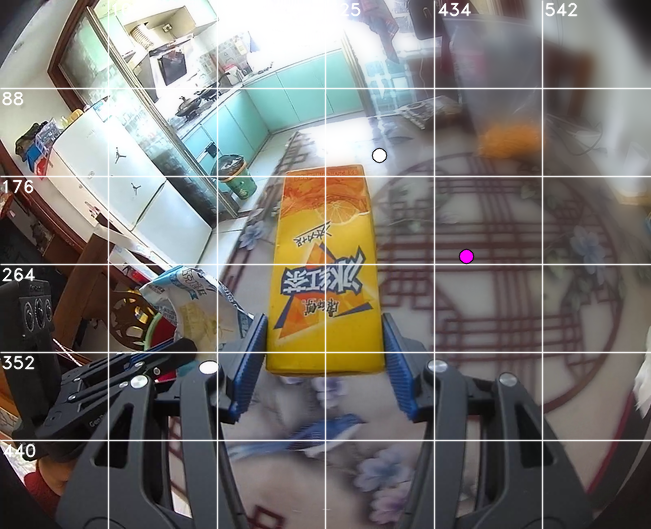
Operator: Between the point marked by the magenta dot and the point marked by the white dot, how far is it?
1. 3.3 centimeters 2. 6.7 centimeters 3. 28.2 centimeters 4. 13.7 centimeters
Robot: 3. 28.2 centimeters
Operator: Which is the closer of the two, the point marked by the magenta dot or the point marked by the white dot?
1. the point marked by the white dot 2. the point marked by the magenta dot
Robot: 2. the point marked by the magenta dot
